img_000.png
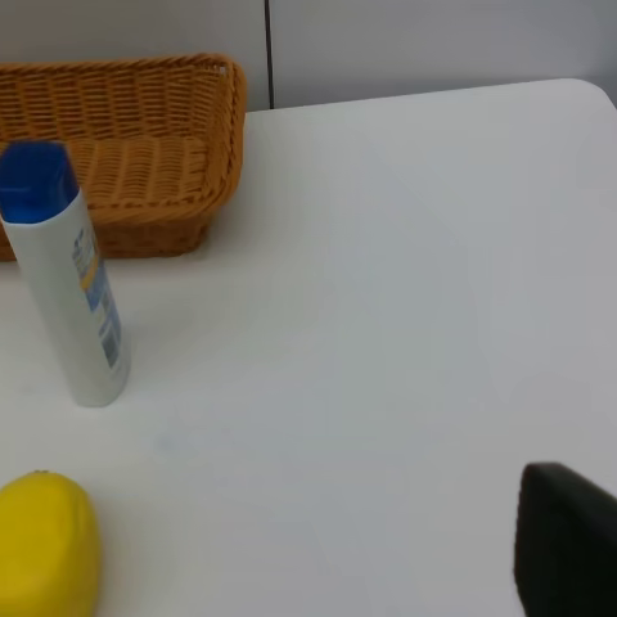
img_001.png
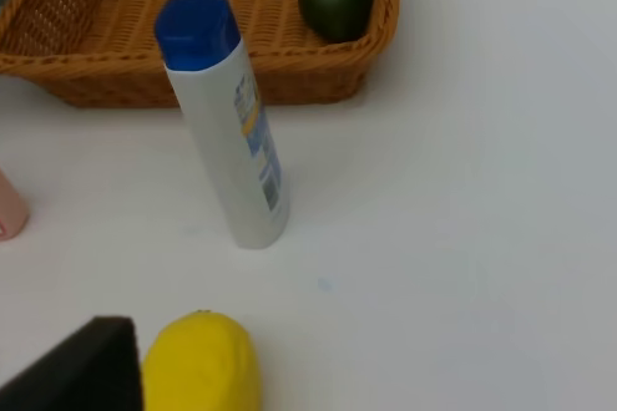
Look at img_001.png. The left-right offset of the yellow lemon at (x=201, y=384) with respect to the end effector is 3.4 in left.
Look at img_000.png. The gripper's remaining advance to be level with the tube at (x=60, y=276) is 10.5 in.
